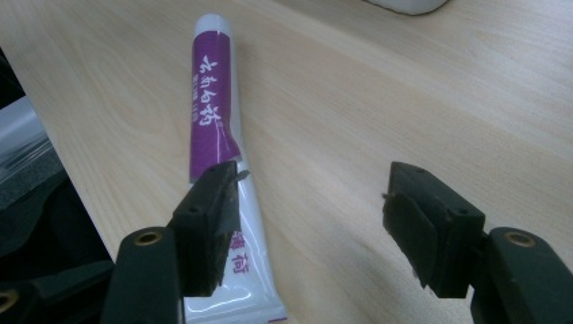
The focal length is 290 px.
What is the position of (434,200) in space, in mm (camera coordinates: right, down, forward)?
(37, 10, 73)

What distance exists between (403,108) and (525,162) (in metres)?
0.066

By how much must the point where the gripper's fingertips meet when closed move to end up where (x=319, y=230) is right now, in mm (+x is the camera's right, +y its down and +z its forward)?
(8, 27, 33)

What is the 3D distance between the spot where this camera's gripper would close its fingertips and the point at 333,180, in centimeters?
4.9

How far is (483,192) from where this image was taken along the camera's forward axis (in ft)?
0.461

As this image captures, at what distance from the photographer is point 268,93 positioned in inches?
7.93

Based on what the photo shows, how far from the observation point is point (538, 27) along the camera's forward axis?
0.188 m

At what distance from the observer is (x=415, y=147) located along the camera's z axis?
15.9 cm

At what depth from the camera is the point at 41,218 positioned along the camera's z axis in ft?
0.923

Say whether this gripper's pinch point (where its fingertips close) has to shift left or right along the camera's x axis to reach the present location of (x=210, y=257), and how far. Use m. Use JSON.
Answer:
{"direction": "left", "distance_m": 0.027}

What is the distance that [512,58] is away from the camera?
0.588ft

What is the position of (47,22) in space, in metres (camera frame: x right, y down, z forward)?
(-0.260, -0.153, 0.318)

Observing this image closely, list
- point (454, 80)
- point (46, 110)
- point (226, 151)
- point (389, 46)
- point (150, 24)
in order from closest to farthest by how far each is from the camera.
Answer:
point (226, 151) → point (454, 80) → point (389, 46) → point (46, 110) → point (150, 24)

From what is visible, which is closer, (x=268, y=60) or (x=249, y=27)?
(x=268, y=60)

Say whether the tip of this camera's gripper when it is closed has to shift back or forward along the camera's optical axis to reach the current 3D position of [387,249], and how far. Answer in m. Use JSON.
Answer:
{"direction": "forward", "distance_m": 0.023}

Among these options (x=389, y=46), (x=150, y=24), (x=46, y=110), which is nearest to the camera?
(x=389, y=46)

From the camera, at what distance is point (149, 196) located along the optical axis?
17.5 centimetres

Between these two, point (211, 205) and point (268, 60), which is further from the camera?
point (268, 60)

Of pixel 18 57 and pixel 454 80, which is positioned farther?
pixel 18 57

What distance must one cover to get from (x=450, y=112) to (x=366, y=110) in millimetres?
47

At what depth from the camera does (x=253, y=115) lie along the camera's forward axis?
0.193 m

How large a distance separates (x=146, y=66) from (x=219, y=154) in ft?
0.485

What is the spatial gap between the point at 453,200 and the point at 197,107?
0.136 m

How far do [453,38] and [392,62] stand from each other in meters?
0.046

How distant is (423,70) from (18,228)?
37.5 cm

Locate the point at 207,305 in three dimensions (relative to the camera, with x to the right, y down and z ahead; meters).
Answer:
(-0.032, 0.058, 0.118)

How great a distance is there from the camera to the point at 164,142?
0.641 ft
